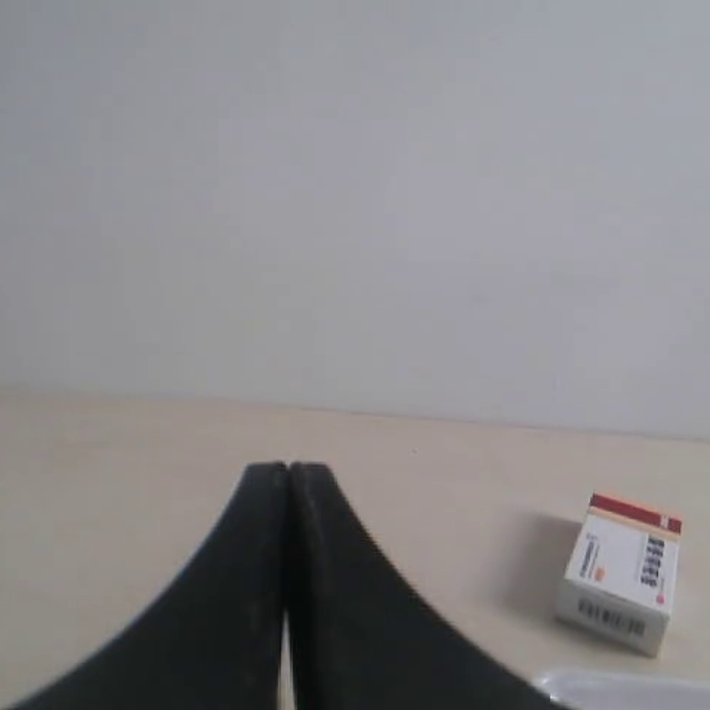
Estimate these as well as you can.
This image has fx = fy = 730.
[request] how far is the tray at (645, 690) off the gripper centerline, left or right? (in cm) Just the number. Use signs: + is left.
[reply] -19.1
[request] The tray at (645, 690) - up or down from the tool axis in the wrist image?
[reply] down
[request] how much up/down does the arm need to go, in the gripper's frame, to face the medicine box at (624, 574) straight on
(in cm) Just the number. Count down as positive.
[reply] 23.2
